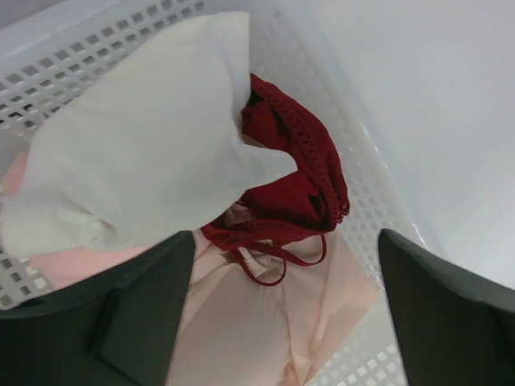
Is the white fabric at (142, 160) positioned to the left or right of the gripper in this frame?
left
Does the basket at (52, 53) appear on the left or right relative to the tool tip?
left
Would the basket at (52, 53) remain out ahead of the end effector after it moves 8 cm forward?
Yep
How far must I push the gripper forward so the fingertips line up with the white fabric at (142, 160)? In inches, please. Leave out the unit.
2.2
